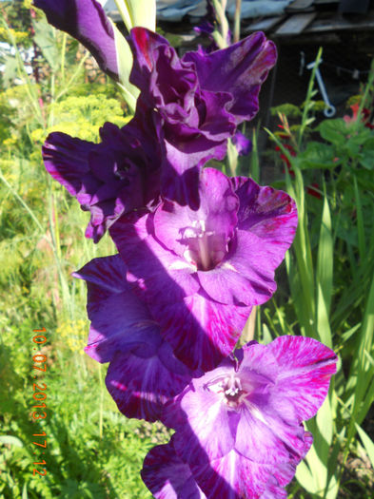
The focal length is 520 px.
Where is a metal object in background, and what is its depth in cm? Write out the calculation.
Position in the image: (323, 92)
Endpoints: (313, 62), (331, 117)
Apparent span = √((331 − 313)² + (117 − 62)²) = 58 px
Physical span ≈ 18.3 cm
Depth = focal length × physical span ÷ apparent span = 520 × 18.3 ÷ 58 = 164.1 cm
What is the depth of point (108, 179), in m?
0.28
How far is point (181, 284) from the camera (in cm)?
28.0
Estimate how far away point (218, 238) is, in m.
0.30
